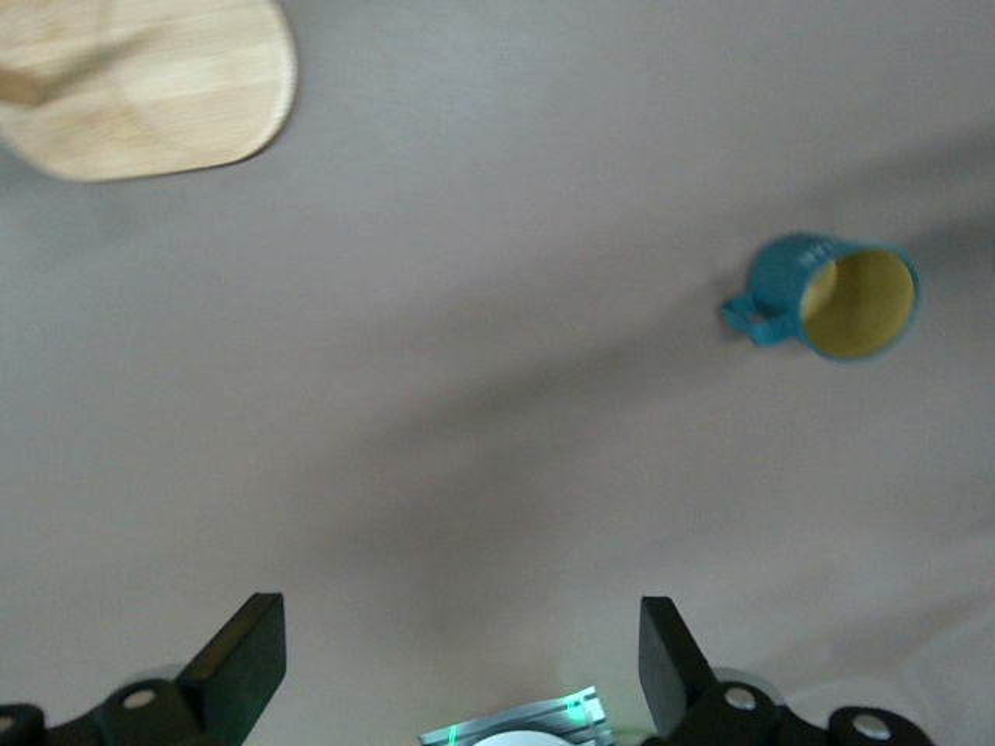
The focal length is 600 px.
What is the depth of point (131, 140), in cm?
43.2
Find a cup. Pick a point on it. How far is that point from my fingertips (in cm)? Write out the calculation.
Where the fingertips would meet: at (464, 607), depth ≈ 16.4 cm
Cup: at (830, 296), depth ≈ 47.0 cm
Ahead = object depth − fingertip depth = 47.0 − 16.4 = 30.6 cm
Right of the fingertips ≈ 26.8 cm
Down from the fingertips ≈ -12.8 cm
Distance = √(ahead² + right² + down²) = √(30.6² + 26.8² + (-12.8)²) = 42.6 cm
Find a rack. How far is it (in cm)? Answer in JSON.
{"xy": [157, 87], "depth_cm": 42.1}
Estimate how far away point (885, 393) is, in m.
0.53
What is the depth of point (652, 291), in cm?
48.9
